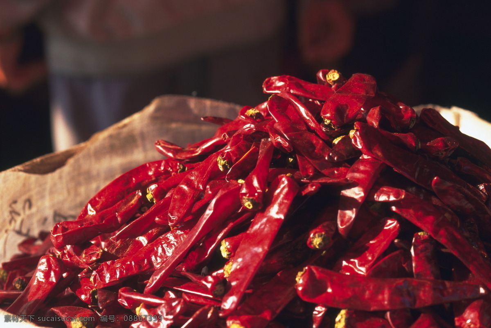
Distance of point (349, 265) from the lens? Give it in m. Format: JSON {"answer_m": 0.296}
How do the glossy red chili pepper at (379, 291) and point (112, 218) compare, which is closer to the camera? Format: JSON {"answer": "glossy red chili pepper at (379, 291)"}
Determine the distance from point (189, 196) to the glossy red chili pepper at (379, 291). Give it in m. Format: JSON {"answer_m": 0.102}
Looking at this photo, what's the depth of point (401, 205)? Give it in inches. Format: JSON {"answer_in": 11.7}
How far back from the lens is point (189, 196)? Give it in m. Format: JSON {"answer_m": 0.326}
